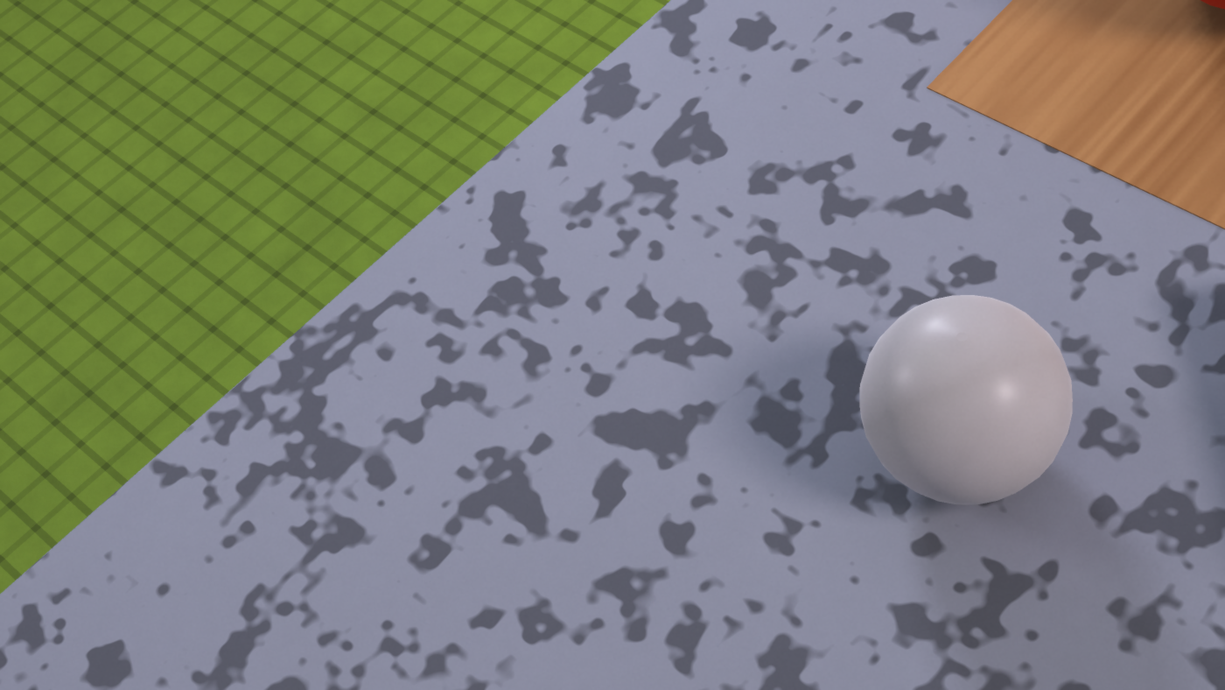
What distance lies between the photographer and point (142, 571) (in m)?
0.388

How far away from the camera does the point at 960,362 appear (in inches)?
13.21

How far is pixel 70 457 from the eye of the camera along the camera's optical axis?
160.4 cm

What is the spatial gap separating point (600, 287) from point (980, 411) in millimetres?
107

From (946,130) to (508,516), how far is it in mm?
135

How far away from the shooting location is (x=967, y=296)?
0.350m

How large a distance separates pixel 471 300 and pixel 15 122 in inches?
62.41

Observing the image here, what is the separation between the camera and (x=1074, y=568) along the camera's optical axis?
1.150 feet

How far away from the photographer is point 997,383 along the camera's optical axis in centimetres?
33.4

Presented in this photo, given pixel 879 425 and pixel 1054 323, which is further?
pixel 1054 323

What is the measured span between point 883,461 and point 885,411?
1.3cm

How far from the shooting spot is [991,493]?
34.4cm

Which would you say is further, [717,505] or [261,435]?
[261,435]

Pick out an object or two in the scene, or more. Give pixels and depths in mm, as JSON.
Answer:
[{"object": "ball", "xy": [966, 399], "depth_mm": 334}]

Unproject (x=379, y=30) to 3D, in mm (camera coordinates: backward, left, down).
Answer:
(-1866, 234, -316)

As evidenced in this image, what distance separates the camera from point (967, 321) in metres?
0.340

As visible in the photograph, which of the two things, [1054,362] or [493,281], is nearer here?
[1054,362]

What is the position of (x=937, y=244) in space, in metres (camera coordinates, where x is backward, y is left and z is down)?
(-0.403, -0.070, -0.022)
